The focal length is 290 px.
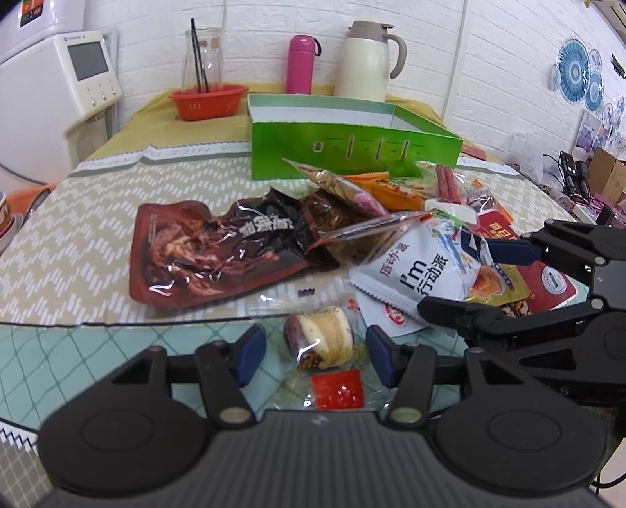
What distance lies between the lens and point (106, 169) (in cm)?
32.6

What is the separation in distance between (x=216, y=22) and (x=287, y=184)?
58.7 centimetres

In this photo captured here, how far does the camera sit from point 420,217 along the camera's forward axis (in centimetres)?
20.2

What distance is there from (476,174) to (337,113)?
27.3cm

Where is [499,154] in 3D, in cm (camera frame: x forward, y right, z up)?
(93.5, 69.3, 41.2)

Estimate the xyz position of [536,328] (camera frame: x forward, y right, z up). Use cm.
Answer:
(10.0, 9.5, -3.0)

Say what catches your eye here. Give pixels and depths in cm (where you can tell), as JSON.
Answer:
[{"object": "red basket", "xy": [206, 101], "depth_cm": 49.5}, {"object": "open green box", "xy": [352, 148], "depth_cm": 32.0}, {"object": "patterned tablecloth", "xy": [79, 242], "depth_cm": 20.5}, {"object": "small clear-wrapped pastry", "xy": [319, 340]}]

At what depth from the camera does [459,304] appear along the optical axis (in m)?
0.143

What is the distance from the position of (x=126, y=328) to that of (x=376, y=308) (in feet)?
0.553

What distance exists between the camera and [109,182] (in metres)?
0.297

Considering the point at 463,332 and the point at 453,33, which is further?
the point at 453,33

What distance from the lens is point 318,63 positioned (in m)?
0.643

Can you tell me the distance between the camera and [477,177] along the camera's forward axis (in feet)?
1.441

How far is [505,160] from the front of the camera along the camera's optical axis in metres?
0.954

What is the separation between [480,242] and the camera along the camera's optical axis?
0.617 feet

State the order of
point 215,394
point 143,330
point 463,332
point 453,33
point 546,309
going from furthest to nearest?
point 453,33
point 546,309
point 143,330
point 463,332
point 215,394

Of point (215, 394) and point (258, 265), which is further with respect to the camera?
point (258, 265)

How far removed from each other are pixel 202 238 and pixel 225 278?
0.040 metres
